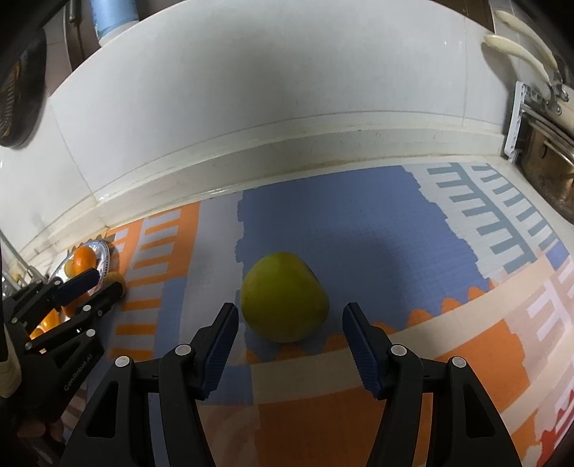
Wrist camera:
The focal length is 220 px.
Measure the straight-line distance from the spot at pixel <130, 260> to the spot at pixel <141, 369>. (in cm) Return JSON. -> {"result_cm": 18.5}
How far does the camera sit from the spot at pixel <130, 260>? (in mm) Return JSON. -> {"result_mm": 199}
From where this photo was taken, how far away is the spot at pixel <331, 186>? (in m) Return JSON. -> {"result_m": 0.222}
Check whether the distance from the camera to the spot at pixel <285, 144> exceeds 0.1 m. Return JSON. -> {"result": true}
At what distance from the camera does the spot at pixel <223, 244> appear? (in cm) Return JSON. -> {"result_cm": 19.1}
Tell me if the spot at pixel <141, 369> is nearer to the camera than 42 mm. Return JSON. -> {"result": false}
